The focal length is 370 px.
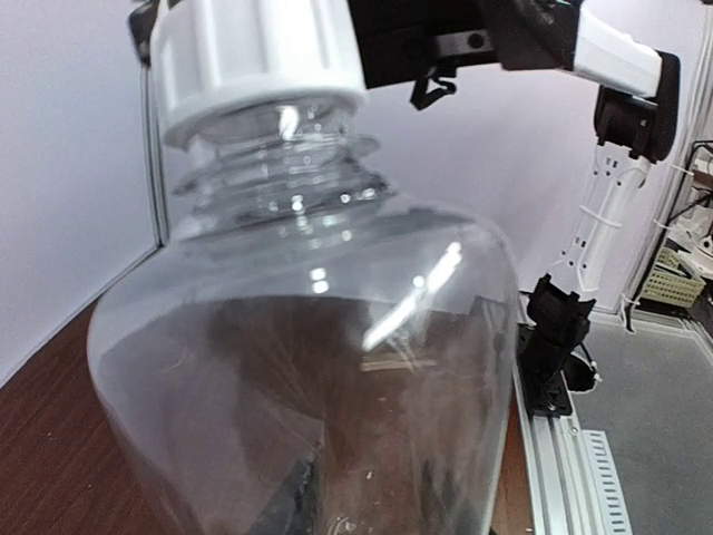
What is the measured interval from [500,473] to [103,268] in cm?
72.7

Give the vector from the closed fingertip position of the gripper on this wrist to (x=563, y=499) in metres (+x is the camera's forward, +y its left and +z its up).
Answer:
(0.237, -0.219, -0.194)

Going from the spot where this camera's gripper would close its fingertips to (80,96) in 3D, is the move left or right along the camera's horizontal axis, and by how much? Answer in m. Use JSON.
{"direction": "left", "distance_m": 0.469}

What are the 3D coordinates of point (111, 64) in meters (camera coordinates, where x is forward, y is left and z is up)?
(0.486, 0.452, 0.382)

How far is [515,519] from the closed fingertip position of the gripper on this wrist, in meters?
0.333

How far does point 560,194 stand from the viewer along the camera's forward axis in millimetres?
606

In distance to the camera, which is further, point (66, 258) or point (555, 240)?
point (555, 240)

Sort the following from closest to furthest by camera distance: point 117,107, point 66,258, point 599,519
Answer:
point 599,519, point 66,258, point 117,107

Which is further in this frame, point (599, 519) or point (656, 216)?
point (656, 216)

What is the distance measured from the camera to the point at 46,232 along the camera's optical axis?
43.9cm

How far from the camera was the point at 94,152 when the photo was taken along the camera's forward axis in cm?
51.0

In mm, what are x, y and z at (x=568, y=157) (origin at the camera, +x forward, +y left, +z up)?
(570, -356, 213)

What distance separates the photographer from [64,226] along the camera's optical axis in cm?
47.7

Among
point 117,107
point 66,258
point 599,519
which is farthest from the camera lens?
point 117,107

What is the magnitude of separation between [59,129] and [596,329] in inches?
39.38

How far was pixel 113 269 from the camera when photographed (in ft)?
2.030

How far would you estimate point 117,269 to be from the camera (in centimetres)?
63.1

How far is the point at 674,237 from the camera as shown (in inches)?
37.46

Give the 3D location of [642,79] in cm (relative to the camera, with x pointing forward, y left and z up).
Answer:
(26.2, -27.0, 19.5)

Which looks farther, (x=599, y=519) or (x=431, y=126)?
(x=431, y=126)

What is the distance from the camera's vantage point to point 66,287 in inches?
19.62

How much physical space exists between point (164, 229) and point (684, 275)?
4.189 feet

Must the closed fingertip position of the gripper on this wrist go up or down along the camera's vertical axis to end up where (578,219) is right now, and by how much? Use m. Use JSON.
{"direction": "up", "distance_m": 0.126}

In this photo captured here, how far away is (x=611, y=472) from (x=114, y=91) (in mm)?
970

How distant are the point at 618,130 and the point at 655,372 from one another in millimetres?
448

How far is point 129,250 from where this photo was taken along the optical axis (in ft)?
2.176

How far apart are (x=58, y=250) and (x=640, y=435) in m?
0.937
